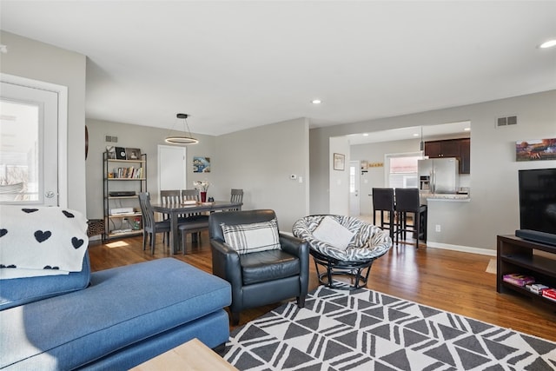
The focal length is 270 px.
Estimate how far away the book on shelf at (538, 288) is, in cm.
249.6
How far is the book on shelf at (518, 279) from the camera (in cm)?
269.8
